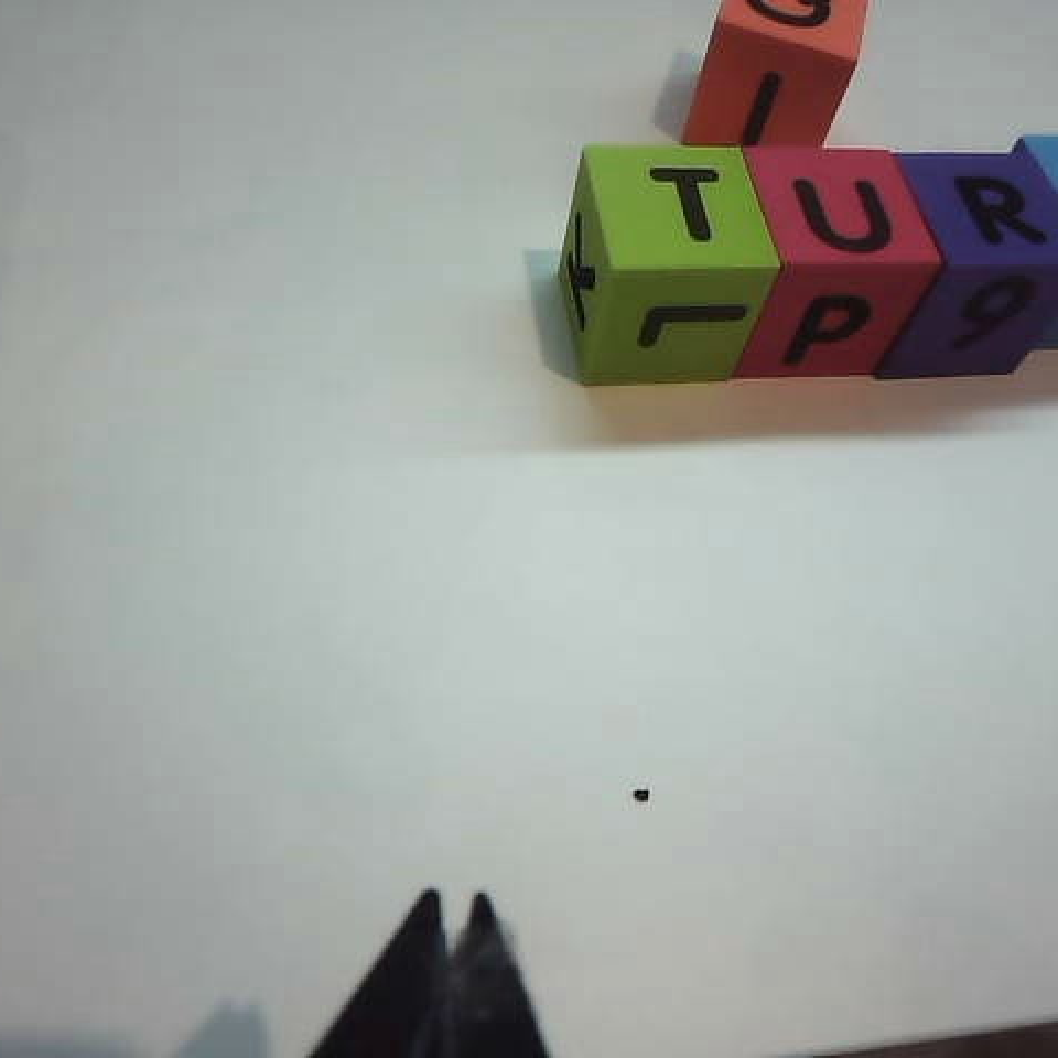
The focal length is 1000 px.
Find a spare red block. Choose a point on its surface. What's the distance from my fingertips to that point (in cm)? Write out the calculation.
Where the fingertips would meet: pixel (452, 932), depth: about 9.5 cm
Spare red block: pixel (774, 67), depth: about 35.2 cm
Ahead = object depth - fingertip depth = 35.2 - 9.5 = 25.7 cm
Right of the fingertips: about 8.8 cm
Down from the fingertips: about -20.0 cm
Straight-line distance = sqrt(ahead^2 + right^2 + down^2) = sqrt(25.7^2 + 8.8^2 + (-20.0)^2) = 33.7 cm
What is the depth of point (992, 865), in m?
0.253
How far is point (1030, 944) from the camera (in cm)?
24.4
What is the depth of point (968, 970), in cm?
23.8
